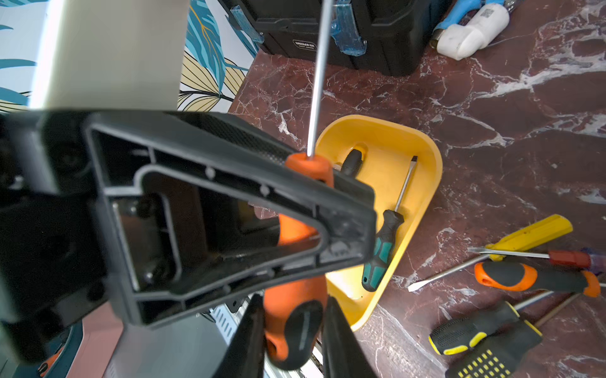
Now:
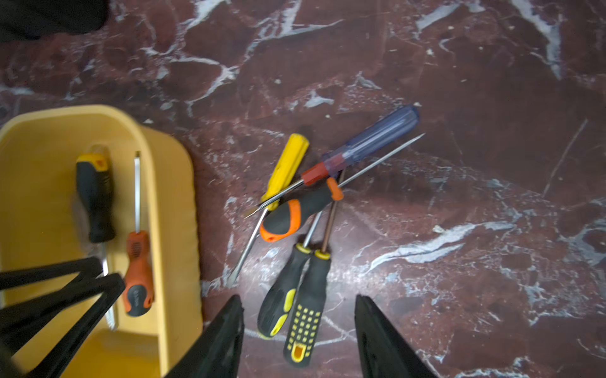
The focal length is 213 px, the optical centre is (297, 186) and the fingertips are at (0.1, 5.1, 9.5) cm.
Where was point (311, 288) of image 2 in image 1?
[509, 346]
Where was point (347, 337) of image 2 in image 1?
out of view
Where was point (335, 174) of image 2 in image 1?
[595, 271]
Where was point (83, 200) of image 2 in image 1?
[343, 173]
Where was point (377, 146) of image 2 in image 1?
out of view
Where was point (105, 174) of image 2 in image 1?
[361, 163]
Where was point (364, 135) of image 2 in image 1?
out of view
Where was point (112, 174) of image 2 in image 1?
[363, 164]
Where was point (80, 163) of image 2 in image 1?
[354, 150]
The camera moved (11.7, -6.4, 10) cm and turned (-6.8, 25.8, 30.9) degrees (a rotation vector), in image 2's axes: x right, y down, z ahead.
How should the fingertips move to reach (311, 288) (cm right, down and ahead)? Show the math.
Match in image 1: (509, 346)
Lens distortion: small
Without the rotation = (509, 346) rotated by (6.8, -25.8, -30.9) degrees = (395, 205)
Shift in x = 395 - 311 = 84 px
Pixels from centre = 395 - 297 = 98 px
Depth = (focal length × move right - pixels from centre × move ahead) / shift = (213 × 11.7 - 98 × 10) / 84 = (2492.1 - 980) / 84 = 1512.1 / 84 = 18.0 cm
Right of the camera ≈ 1.2 cm
Down from the camera ≈ 8.1 cm
From the fingertips = (right, down, depth) - fingertips = (1.2, 8.1, 18.0) - (0.1, 5.1, 9.5) = (1.1, 3.0, 8.5) cm
Would the fingertips close on that exact spot? no
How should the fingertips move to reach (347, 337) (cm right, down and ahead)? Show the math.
Match in image 1: out of view, so can't triangulate
Estimated depth ≈ 20.1 cm
Right of the camera ≈ 4.7 cm
Down from the camera ≈ 13.4 cm
From the fingertips = (right, down, depth) - fingertips = (4.7, 13.4, 20.1) - (0.1, 5.1, 9.5) = (4.6, 8.3, 10.6) cm
Would the fingertips close on that exact spot? no
